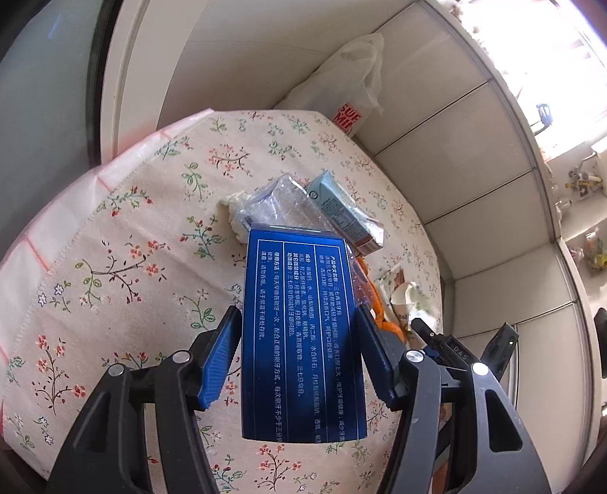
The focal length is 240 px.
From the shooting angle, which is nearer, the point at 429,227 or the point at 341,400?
the point at 341,400

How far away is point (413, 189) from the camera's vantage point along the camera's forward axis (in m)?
0.945

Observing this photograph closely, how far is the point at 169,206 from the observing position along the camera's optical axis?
18.1 cm

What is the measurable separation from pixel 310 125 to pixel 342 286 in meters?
0.346

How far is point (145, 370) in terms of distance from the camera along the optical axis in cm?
6.7

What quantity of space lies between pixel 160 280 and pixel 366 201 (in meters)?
0.332

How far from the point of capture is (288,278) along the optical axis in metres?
0.118

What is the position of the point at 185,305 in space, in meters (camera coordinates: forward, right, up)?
(0.163, -0.091, -0.045)

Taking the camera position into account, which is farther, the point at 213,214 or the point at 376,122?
the point at 376,122

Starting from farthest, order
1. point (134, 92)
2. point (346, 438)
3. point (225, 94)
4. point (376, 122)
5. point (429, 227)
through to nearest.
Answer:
point (429, 227) → point (376, 122) → point (225, 94) → point (134, 92) → point (346, 438)

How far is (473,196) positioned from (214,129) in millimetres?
1012

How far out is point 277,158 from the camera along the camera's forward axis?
0.293 metres

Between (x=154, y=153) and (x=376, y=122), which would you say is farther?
(x=376, y=122)

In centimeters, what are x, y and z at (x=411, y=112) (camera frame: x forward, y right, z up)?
(73.4, 41.7, 51.6)

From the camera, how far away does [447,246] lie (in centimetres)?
102.4

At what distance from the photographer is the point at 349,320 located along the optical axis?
110 millimetres

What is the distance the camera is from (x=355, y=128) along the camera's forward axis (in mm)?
794

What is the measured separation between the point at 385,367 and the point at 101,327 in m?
0.177

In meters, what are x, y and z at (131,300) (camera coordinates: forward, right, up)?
(0.137, -0.126, -0.039)

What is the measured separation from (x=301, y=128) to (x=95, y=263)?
0.340 metres

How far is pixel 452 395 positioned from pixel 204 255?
7.62 inches

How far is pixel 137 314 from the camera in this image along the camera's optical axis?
0.137m

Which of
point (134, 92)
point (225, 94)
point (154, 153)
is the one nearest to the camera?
point (134, 92)
